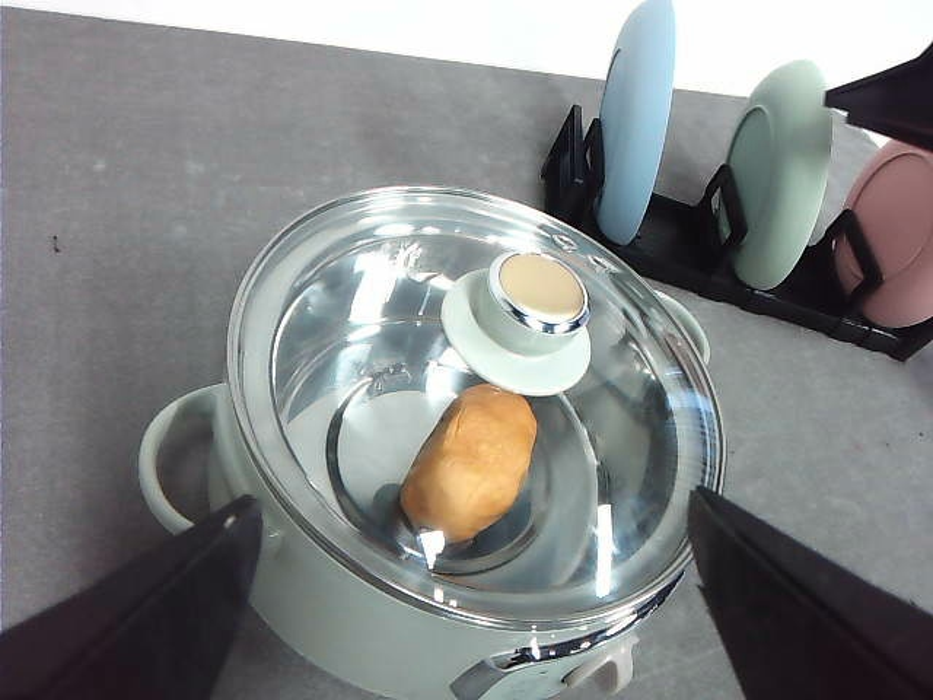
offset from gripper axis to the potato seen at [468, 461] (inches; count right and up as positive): -0.2, -3.7
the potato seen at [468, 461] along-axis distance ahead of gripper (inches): 7.1
